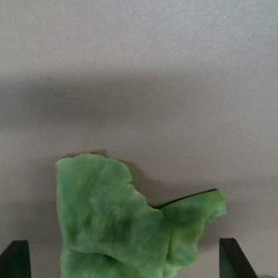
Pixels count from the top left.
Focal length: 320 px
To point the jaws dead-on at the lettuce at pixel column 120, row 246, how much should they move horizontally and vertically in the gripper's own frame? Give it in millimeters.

That's 5 millimetres to the left and 16 millimetres down.

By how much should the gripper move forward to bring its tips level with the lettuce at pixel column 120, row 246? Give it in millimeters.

28 millimetres along the approach axis.

